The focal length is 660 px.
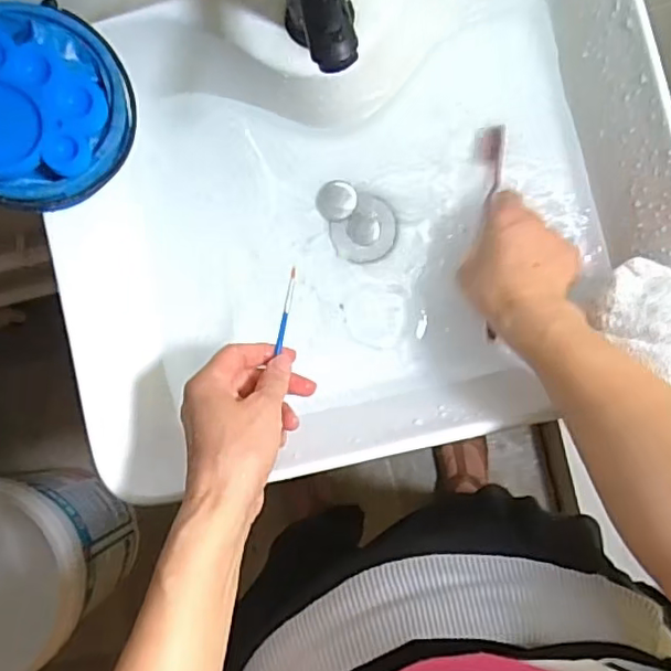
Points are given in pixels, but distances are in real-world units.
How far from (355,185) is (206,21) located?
0.584 feet

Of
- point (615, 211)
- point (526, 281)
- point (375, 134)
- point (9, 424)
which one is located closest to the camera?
point (526, 281)

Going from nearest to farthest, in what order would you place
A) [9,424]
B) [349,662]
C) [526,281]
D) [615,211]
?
1. [349,662]
2. [526,281]
3. [615,211]
4. [9,424]

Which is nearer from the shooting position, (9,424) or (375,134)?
(375,134)

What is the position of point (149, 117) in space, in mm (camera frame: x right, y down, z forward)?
(-158, -185, 558)

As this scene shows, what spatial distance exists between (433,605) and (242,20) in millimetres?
418

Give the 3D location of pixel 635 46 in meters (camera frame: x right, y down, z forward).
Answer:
(0.213, -0.205, 0.468)

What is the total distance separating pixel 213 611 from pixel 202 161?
0.372 meters

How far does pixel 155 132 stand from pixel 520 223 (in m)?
0.313

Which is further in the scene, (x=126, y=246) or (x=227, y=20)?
(x=126, y=246)

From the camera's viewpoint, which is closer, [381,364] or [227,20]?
[227,20]

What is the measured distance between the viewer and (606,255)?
0.534 meters

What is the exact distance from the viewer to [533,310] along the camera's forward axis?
17.25 inches

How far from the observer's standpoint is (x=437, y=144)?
57.2 cm

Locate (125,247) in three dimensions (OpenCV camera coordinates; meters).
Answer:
(-0.174, -0.073, 0.545)

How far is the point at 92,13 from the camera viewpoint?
0.494 metres

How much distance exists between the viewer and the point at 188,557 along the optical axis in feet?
1.188

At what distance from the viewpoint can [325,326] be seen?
22.55 inches

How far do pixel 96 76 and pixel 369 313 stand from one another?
281mm

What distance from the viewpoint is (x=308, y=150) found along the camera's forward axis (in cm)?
58.1

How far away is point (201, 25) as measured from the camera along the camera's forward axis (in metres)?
0.492

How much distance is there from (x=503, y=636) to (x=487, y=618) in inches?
0.48

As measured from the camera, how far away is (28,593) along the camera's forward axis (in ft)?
4.242
